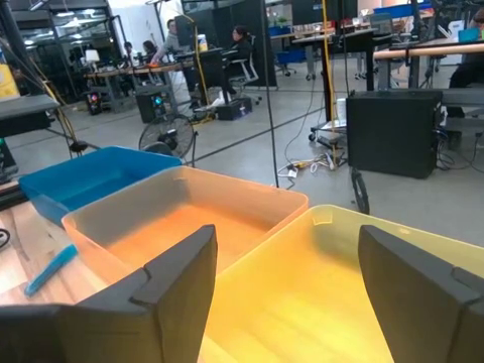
How far do I need to slide sideways to line up with the yellow tray at (308,292) (m)? No need to be exact.

0.04 m to the right, roughly.

After going 0.1 m forward, am I still short of the yellow tray at (308,292)? Reply YES or NO.

YES

Measure how far the yellow tray at (308,292) sits above or below the gripper's centerline in the wrist view. (Unit: m) No need to be exact.

Looks like 0.16 m down.

